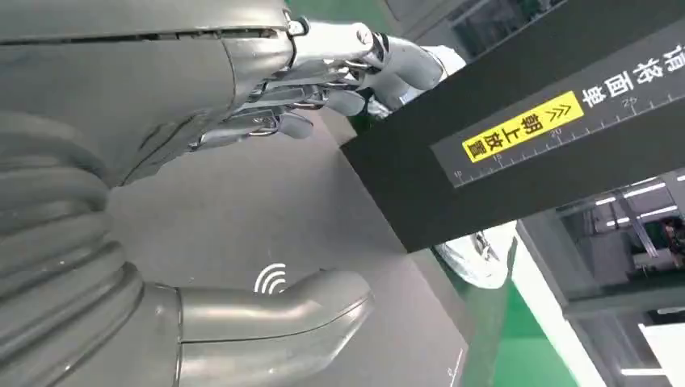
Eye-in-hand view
Give me the depth of the surface at (x=144, y=185). Answer in millimeters. Return JSON. -> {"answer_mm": 200}
Find the depth of the surface at (x=313, y=265). Answer in millimeters. Return JSON. -> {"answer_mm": 279}
Can you estimate how far the surface at (x=313, y=265) is from the surface at (x=144, y=185), in millimeters? Return JSON. -> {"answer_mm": 135}
